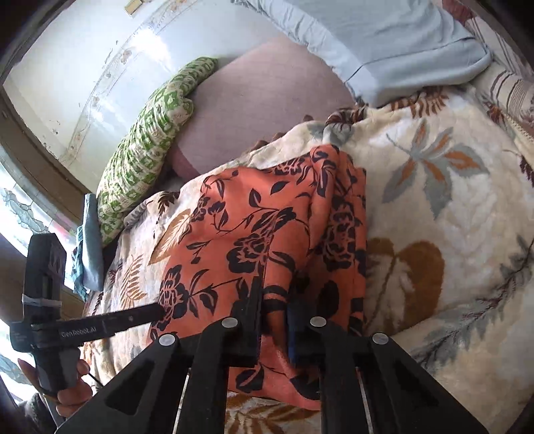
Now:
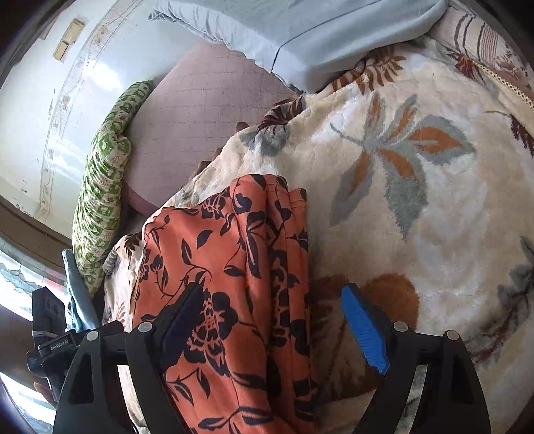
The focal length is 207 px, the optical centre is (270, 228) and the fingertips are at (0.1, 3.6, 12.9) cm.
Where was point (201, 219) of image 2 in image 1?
[275, 175]
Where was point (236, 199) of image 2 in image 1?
[317, 155]
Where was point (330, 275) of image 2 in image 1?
[379, 237]
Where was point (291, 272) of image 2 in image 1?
[357, 217]
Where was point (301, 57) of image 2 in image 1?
[377, 77]
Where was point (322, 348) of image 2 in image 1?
[369, 293]
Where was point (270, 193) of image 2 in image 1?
[342, 163]
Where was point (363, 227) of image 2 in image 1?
[405, 208]
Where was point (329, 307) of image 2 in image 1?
[376, 261]
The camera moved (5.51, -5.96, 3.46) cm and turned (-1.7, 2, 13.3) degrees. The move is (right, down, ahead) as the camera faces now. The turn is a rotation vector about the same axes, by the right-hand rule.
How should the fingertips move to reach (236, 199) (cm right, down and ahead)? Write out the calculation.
In image 1: (317, 155)
Lens distortion: small
With the camera's turn undone = (317, 155) rotated by (1.7, -2, -13.3) degrees = (291, 140)
Parallax in y = 140 - 199 = -59 px
Pixels from centre = 140 - 228 = -88 px
Depth = (focal length · move down - pixels from centre · move ahead) / parallax = (207 · (-5.96) - (-88) · 3.46) / (-59) = (-1233.72 - (-304.48)) / (-59) = -929.24 / (-59) = 15.7 cm
Right of the camera = (x - centre x) · depth / focal length = (236 - 270) · 15.7 / 207 = -2.6 cm
Down from the camera = (y - centre y) · depth / focal length = (199 - 228) · 15.7 / 207 = -2.2 cm
Offset = (right, down, depth) - fingertips = (-2.6, -2.2, 15.7) - (0.1, 3.6, 12.9) = (-2.7, -5.8, 2.8) cm
Between the fingers? no
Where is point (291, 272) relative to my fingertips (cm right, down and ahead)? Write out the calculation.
In image 1: (357, 217)
Lens distortion: small
With the camera's turn undone = (357, 217) rotated by (1.7, -2, -13.3) degrees = (343, 192)
Parallax in y = 192 - 272 = -80 px
Pixels from centre = 192 - 228 = -36 px
Depth = (focal length · move down - pixels from centre · move ahead) / parallax = (207 · (-5.96) - (-36) · 3.46) / (-80) = (-1233.72 - (-124.56)) / (-80) = -1109.16 / (-80) = 13.9 cm
Right of the camera = (x - centre x) · depth / focal length = (291 - 270) · 13.9 / 207 = 1.4 cm
Down from the camera = (y - centre y) · depth / focal length = (272 - 228) · 13.9 / 207 = 3.0 cm
Offset = (right, down, depth) - fingertips = (1.4, 3.0, 13.9) - (0.1, 3.6, 12.9) = (1.3, -0.6, 1.0) cm
Between the fingers? maybe
